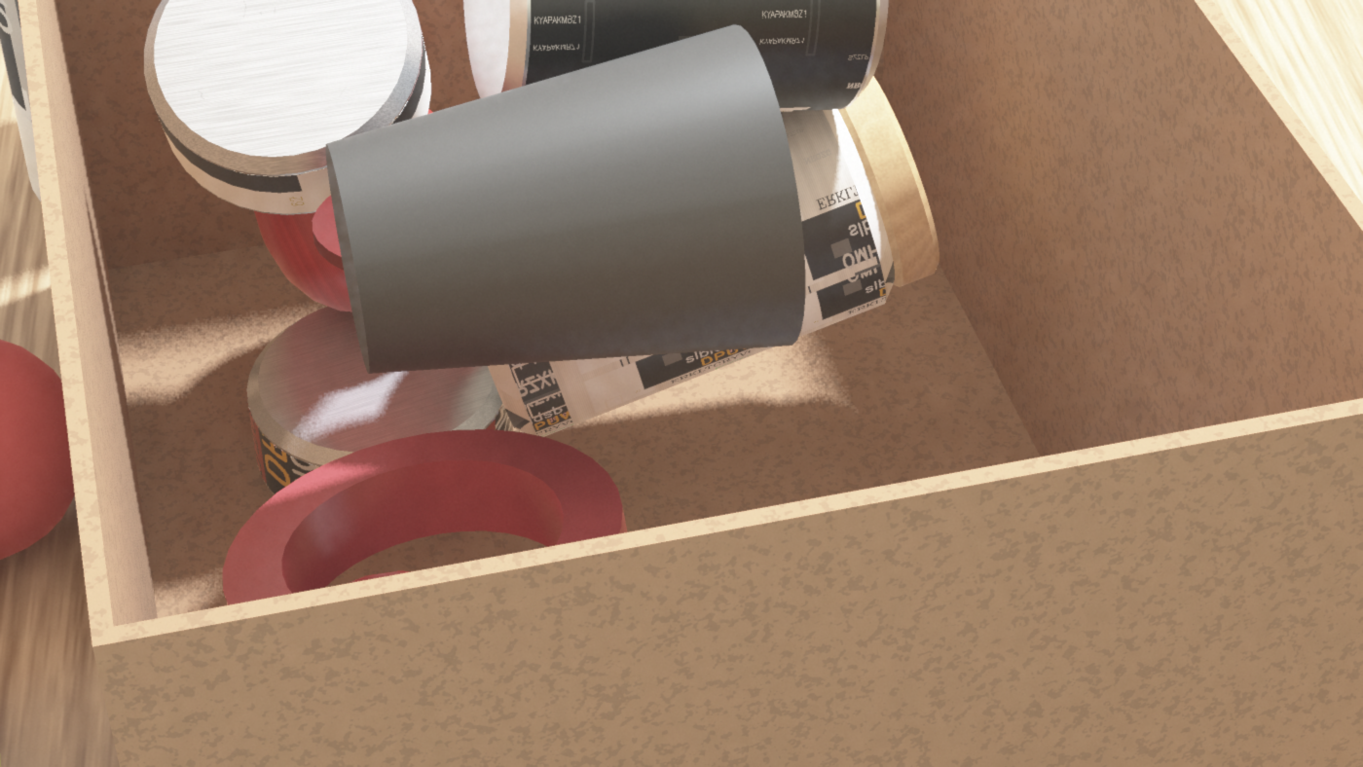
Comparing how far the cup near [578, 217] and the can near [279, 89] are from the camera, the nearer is the cup.
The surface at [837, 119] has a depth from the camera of 78.5 cm.
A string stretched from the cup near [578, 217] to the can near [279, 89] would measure 17.5 cm.
